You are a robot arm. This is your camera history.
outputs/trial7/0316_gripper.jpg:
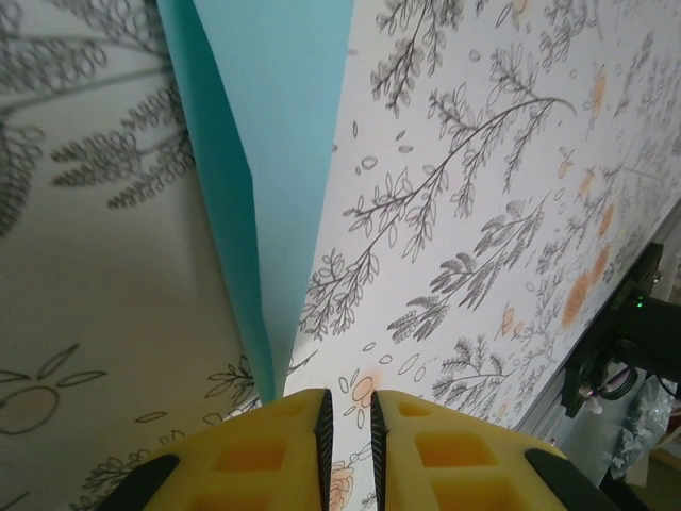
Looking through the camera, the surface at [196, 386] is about 87 mm away.
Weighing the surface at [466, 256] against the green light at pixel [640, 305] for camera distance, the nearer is the surface at [466, 256].
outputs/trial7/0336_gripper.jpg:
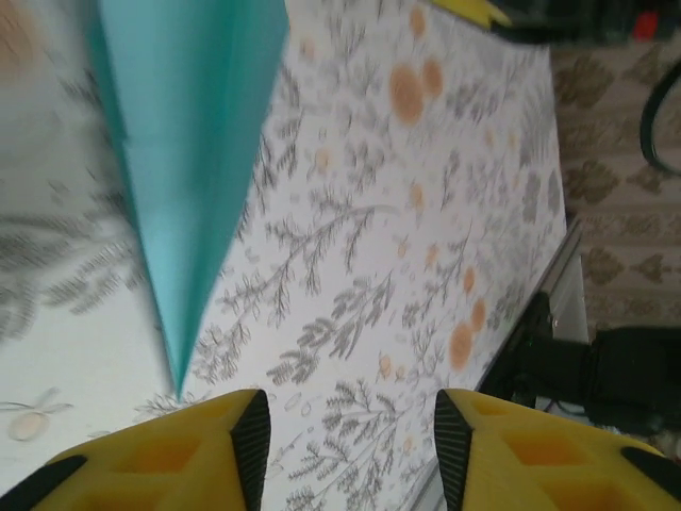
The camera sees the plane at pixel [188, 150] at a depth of 158 mm.
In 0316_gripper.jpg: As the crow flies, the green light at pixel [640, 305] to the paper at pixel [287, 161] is 385 mm.
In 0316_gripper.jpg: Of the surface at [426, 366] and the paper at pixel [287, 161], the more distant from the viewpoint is the surface at [426, 366].
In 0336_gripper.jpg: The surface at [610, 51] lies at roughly 524 mm from the camera.
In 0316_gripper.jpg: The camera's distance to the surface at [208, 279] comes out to 82 mm.
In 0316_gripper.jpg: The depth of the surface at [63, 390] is 69 mm.
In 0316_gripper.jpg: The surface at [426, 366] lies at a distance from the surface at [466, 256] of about 44 mm.
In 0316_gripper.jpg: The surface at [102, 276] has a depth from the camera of 68 mm.
